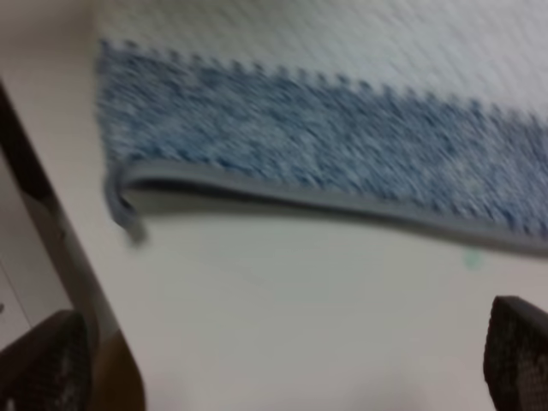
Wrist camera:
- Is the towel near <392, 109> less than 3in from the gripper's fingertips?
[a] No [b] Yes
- a
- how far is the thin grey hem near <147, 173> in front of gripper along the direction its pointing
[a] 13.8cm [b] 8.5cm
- b
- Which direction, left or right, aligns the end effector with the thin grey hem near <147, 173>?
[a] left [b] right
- a
